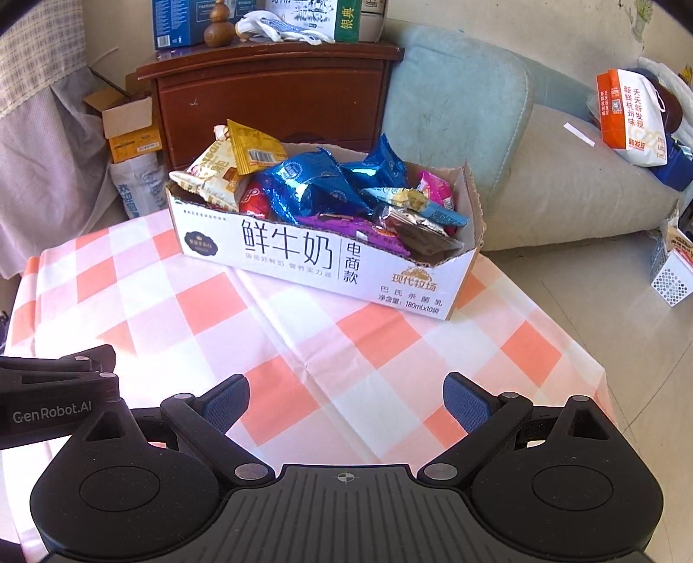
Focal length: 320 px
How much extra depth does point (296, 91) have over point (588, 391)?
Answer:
0.252 meters.
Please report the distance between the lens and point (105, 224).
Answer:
0.624 meters.
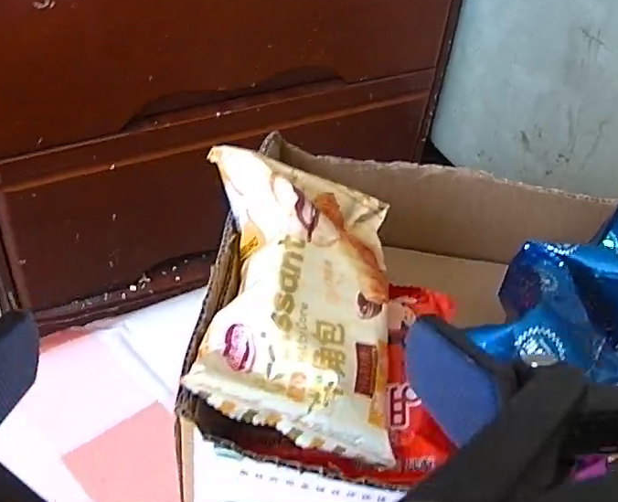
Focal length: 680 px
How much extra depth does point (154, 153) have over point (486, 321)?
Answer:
0.179 meters.
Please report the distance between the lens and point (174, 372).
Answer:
0.324 meters.
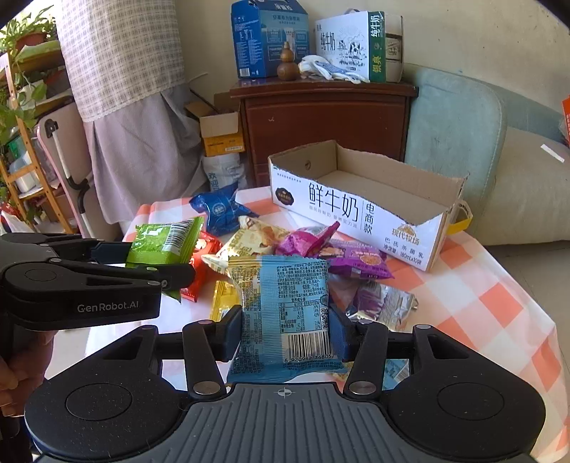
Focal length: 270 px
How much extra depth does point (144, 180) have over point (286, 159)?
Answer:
0.267 meters.
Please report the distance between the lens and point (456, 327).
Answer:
0.246 meters.
